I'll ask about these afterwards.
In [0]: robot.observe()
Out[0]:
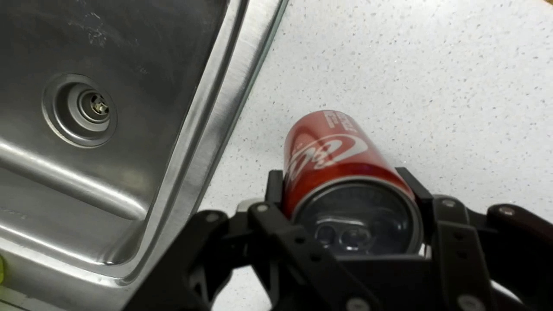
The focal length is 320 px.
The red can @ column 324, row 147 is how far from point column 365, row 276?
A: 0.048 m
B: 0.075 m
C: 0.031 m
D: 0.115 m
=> B: 0.075 m
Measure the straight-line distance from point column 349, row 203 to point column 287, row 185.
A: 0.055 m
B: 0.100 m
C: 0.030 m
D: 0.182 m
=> C: 0.030 m
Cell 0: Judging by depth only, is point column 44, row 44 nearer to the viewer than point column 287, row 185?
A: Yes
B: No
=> B: No
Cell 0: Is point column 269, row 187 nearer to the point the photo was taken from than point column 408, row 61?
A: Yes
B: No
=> A: Yes
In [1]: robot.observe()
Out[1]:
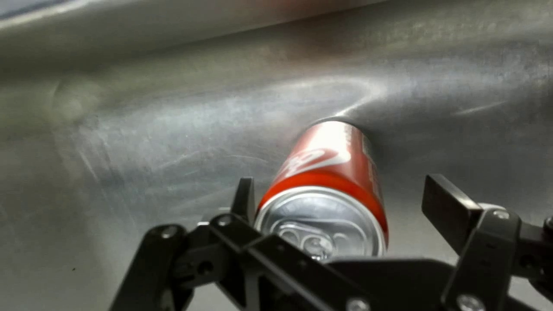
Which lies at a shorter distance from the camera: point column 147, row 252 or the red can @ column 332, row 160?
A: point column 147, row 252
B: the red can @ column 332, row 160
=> A: point column 147, row 252
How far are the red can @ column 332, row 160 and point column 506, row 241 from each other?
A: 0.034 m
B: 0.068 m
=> B: 0.068 m
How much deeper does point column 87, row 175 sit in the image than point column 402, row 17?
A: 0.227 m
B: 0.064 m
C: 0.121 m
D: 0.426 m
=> B: 0.064 m
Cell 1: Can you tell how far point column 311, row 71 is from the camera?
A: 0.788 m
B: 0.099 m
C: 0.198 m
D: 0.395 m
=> C: 0.198 m
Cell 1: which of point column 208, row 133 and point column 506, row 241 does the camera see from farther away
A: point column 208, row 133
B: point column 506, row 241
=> A: point column 208, row 133
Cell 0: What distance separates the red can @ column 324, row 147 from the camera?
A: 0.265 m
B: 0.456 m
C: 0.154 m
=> C: 0.154 m
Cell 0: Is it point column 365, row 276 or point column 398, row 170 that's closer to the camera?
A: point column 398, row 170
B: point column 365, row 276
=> B: point column 365, row 276
